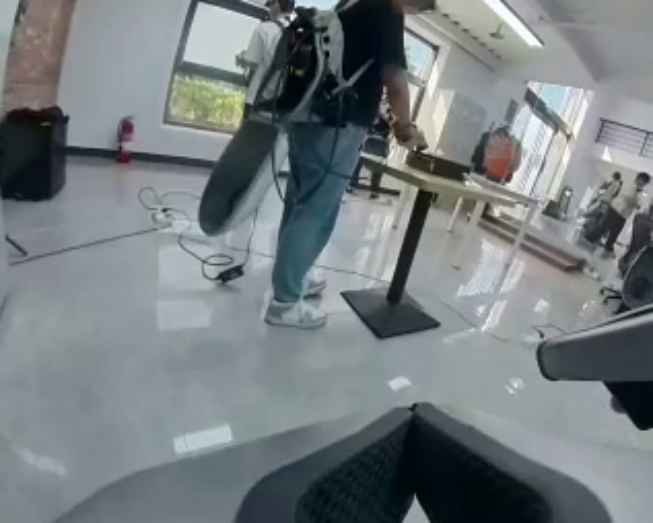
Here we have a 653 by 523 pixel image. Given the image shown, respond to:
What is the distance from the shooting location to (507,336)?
58.33 inches

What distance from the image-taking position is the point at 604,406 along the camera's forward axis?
3.304 feet

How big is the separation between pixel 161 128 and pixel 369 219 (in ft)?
7.985

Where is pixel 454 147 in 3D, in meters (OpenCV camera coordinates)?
(1.911, -1.801, 4.339)

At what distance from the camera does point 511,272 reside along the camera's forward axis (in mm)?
2515

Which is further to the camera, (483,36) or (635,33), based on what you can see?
(483,36)

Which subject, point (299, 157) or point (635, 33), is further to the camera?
point (635, 33)

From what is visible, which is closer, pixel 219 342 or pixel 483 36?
pixel 219 342

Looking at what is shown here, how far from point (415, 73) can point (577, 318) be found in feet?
13.345

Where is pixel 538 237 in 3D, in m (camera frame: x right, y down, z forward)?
(2.963, -0.339, 3.696)

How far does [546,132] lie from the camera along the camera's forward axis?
4.486 meters

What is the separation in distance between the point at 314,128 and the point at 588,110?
5856 millimetres

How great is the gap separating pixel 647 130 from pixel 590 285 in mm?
3536

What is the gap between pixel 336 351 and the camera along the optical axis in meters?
1.202

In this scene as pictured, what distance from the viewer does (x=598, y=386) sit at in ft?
3.748

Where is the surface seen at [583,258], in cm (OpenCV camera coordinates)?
(352.9, -3.1, 335.2)

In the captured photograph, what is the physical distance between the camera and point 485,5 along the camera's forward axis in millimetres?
2762

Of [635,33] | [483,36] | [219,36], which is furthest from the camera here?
[483,36]

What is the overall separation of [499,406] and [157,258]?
1.692 metres

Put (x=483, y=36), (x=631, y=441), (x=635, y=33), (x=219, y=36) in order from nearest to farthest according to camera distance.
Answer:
(x=631, y=441) < (x=635, y=33) < (x=219, y=36) < (x=483, y=36)

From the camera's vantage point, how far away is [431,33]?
3.756 metres

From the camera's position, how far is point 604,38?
2057 millimetres

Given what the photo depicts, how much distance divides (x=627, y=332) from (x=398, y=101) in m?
1.047
